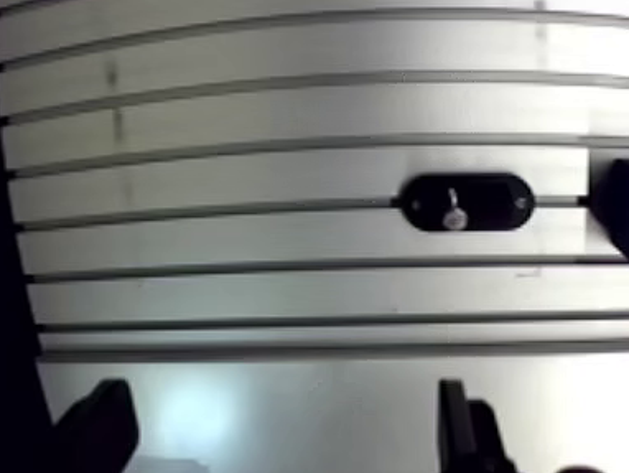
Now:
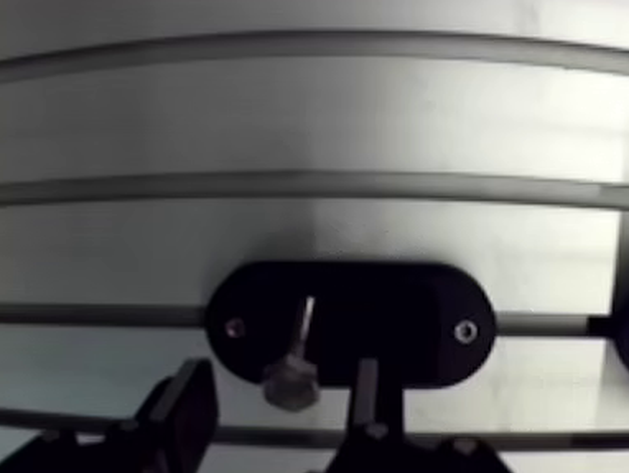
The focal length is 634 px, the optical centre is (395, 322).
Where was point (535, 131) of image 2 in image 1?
[546, 113]
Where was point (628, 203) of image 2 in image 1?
[592, 144]
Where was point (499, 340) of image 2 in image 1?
[537, 208]
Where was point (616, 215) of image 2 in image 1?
[586, 149]
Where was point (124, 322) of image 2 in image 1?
[353, 208]
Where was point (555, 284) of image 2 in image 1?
[559, 181]
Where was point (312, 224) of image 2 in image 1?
[449, 157]
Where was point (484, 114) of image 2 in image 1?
[524, 106]
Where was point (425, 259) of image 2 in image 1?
[500, 171]
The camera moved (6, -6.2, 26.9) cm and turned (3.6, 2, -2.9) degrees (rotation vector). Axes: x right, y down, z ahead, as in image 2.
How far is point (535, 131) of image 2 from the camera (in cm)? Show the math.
In image 1: (546, 113)
Lens distortion: too large to triangulate
Depth by eye ~ 21.0 cm
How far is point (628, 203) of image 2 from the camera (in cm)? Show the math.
In image 1: (592, 144)
Lens distortion: too large to triangulate
Depth by eye ~ 22.5 cm
